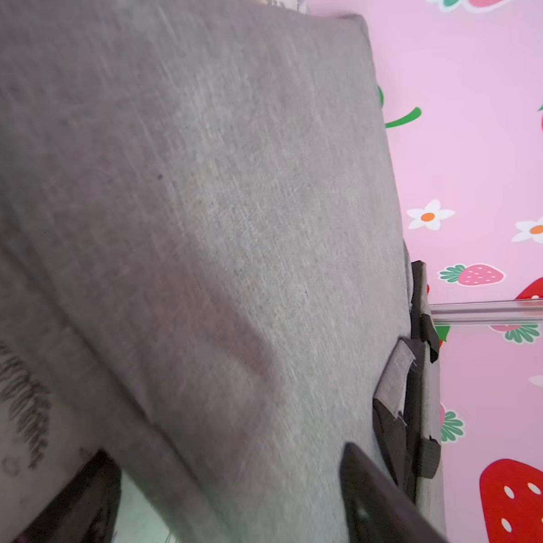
Query: Give the straight-line distance between the grey fabric at [139, 161] and the tool tip.
a) 31cm
b) 16cm
c) 8cm
d) 60cm
Result: c
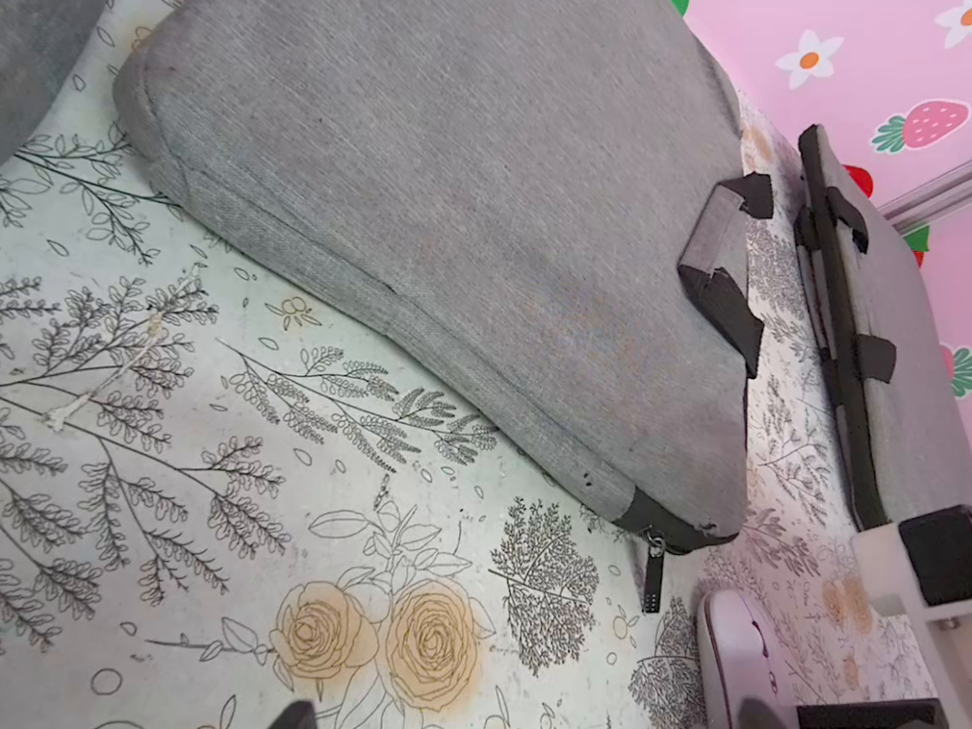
Query: Give the straight-line distance between the grey fabric at [431, 98] and the tool tip.
a) 13cm
b) 36cm
c) 22cm
Result: c
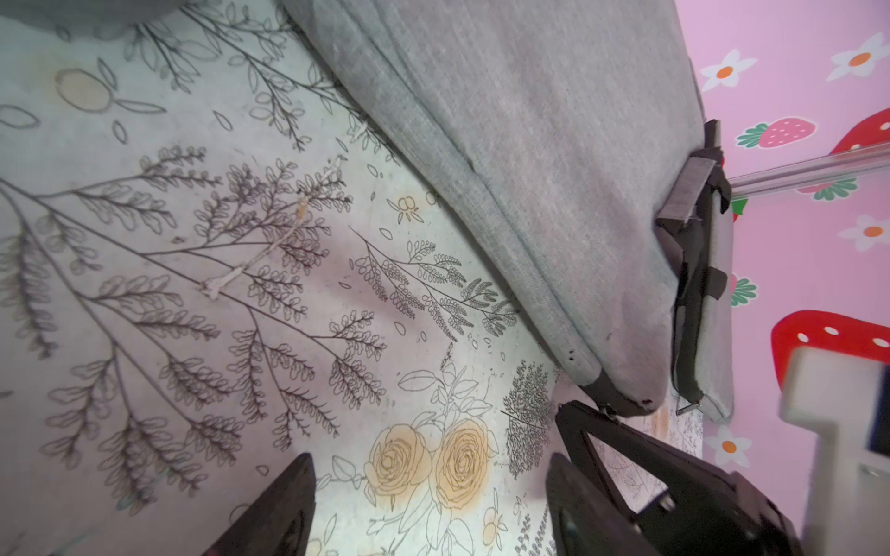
Query: Give the straight-line distance between the fabric at [536, 105] and the tool tip.
a) 2cm
b) 7cm
c) 3cm
d) 15cm
Result: d
